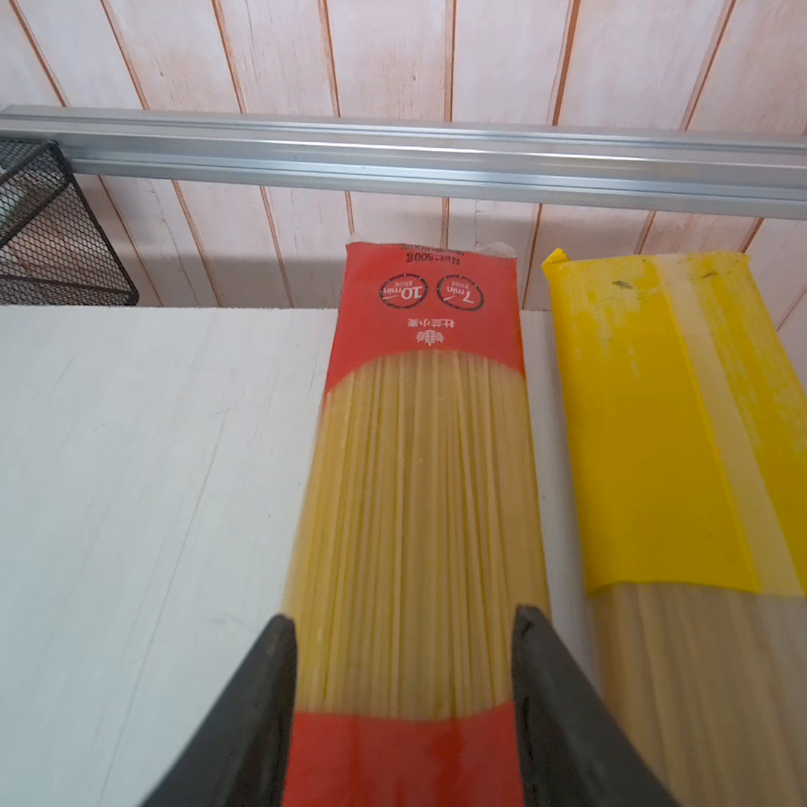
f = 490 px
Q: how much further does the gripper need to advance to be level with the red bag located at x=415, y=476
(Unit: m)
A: ~0.065 metres
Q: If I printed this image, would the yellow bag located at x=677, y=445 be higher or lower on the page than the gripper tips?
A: higher
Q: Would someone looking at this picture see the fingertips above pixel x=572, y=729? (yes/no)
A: yes
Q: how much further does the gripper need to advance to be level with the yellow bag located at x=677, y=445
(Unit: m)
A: ~0.071 metres
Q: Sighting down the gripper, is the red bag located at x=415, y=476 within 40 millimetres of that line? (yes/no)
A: yes
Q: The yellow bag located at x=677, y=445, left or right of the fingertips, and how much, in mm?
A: 96 millimetres to the right
